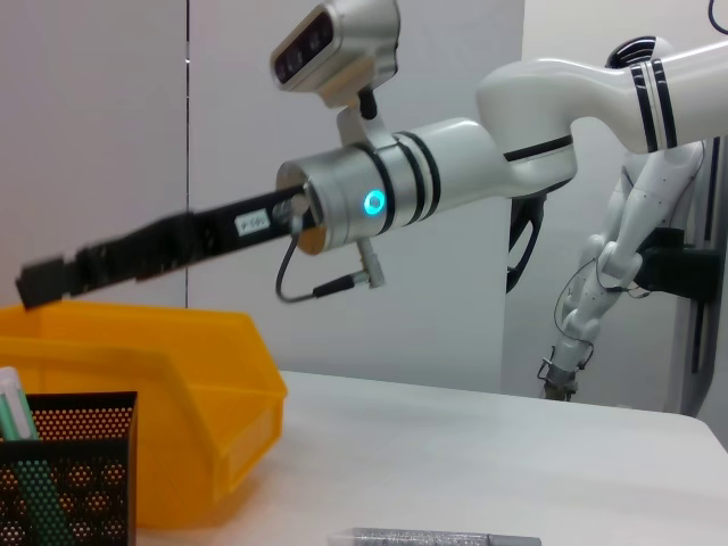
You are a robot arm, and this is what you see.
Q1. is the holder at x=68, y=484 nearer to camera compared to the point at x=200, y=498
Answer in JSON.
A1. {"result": true}

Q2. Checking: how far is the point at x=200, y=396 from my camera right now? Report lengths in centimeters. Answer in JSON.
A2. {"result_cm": 55.1}

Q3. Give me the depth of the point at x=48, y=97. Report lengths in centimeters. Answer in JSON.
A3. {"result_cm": 86.7}

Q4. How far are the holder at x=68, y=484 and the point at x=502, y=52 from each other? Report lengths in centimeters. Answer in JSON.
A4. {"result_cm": 67.1}

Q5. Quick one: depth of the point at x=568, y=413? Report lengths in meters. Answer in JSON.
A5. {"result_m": 0.716}

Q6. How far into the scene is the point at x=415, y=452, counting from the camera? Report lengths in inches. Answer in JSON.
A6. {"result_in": 23.4}

